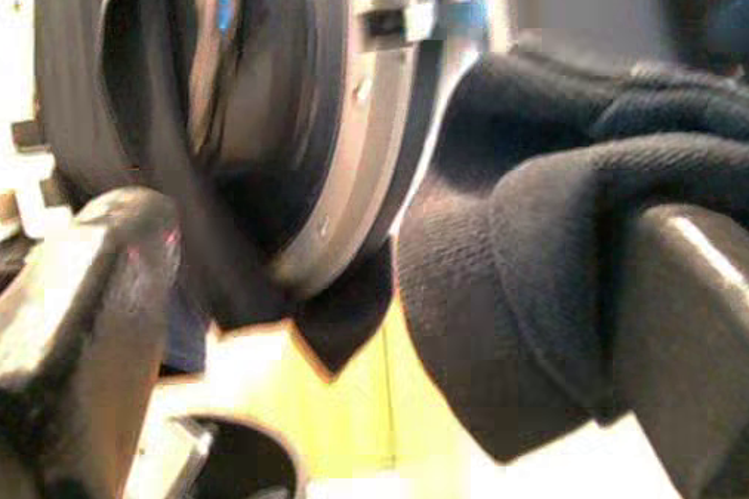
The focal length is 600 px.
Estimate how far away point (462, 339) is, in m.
0.103
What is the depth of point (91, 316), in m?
0.063
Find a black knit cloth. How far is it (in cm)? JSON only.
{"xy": [492, 203], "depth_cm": 9.7}
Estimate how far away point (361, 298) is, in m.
0.360
